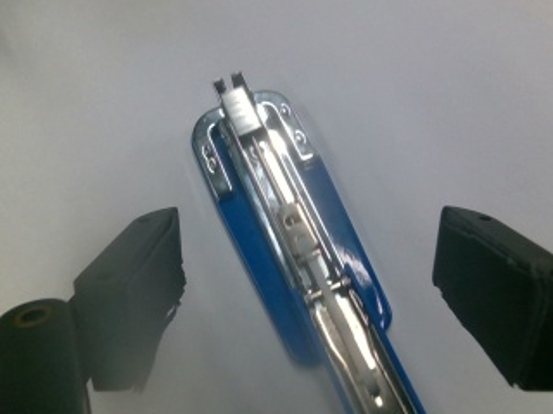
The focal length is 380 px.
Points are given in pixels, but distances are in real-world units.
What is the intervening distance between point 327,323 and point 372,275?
39 millimetres

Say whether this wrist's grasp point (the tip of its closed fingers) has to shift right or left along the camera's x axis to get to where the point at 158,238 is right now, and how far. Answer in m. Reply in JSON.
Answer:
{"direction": "left", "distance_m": 0.035}

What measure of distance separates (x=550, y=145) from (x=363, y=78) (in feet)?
0.330

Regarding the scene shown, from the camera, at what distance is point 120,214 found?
7.58 inches

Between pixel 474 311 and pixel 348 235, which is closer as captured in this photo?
pixel 474 311

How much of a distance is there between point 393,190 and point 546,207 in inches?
2.84

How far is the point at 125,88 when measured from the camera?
21.9cm

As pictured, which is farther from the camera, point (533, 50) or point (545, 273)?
point (533, 50)

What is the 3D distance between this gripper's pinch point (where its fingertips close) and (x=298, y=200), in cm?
4.5

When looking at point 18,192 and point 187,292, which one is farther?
point 18,192

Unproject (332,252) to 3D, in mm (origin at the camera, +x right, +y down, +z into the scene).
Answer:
(22, 18, 151)

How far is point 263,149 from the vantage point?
0.542 feet

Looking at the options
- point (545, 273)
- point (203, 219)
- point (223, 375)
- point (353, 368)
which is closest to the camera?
point (545, 273)

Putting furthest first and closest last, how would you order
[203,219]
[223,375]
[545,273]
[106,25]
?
[106,25] > [203,219] > [223,375] > [545,273]

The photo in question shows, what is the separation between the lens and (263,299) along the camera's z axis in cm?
16.5

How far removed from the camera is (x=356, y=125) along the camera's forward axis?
20.0 centimetres

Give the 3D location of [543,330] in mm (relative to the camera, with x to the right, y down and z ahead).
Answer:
(47, 22, 66)

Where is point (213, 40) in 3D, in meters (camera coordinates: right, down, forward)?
(-0.038, -0.101, 0.226)

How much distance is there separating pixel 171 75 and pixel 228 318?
143 mm

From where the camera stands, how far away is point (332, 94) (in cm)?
20.7

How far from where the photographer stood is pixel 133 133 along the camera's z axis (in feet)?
0.682

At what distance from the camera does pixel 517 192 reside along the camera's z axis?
182 millimetres

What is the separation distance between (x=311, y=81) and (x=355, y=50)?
0.033m

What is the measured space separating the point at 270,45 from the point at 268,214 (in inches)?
4.57

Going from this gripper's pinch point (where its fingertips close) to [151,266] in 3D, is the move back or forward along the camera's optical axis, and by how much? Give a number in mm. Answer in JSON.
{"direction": "back", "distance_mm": 35}

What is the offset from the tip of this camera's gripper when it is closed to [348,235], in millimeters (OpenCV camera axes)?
(24, 6, 57)

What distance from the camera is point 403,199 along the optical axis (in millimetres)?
185
